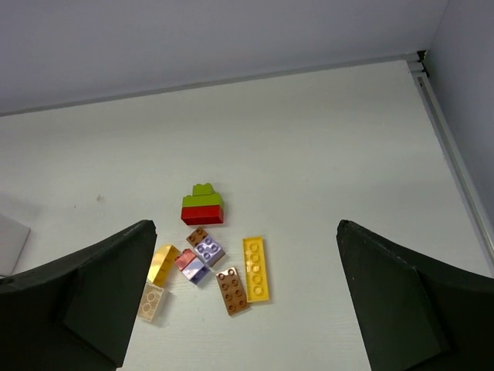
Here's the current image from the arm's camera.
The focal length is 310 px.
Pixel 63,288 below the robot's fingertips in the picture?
Yes.
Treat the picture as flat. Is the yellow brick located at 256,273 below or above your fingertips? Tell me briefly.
In the picture, the yellow brick located at 256,273 is below the fingertips.
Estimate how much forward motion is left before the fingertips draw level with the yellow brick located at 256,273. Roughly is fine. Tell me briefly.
Around 4 inches forward.
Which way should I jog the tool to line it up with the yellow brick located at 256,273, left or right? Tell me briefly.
right
